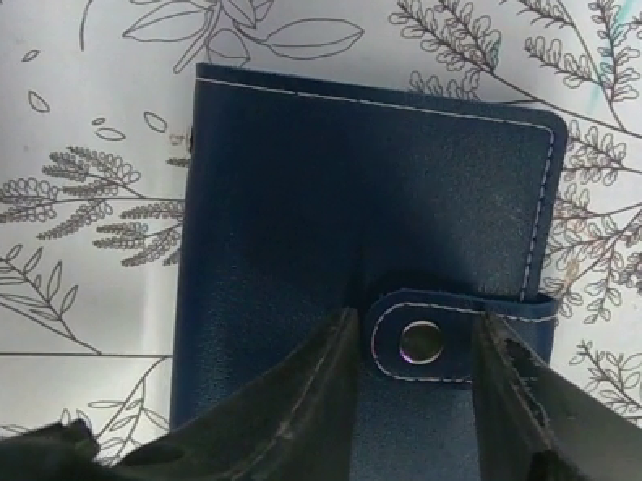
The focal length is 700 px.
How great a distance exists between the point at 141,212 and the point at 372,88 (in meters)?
0.059

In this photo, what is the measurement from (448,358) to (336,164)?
49mm

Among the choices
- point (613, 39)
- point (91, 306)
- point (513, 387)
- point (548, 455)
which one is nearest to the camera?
point (548, 455)

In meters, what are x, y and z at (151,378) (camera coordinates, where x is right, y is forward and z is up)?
(-0.039, 0.172, -0.033)

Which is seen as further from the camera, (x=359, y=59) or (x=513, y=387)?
(x=359, y=59)

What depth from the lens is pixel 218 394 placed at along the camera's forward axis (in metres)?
0.163

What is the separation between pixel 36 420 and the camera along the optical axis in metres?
0.177

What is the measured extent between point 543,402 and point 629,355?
87mm

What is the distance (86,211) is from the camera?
0.539 feet

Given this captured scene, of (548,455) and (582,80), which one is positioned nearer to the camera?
(548,455)

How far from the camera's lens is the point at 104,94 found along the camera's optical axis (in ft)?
0.519

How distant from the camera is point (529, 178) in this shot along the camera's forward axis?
0.147 m

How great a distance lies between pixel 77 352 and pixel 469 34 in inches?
4.54

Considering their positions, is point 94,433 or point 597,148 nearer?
point 597,148

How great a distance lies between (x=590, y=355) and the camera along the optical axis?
6.47 inches

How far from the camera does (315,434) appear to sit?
0.083m

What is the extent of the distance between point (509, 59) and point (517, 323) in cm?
5.9

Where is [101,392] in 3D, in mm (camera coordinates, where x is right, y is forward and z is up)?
(-51, 174, -36)

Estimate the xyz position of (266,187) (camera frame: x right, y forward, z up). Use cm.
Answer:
(-1.1, 15.0, 1.1)

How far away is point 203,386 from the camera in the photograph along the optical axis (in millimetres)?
163

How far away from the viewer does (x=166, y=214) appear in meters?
0.163

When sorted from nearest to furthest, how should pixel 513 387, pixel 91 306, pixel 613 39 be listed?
pixel 513 387
pixel 613 39
pixel 91 306

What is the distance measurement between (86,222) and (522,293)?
0.099 m
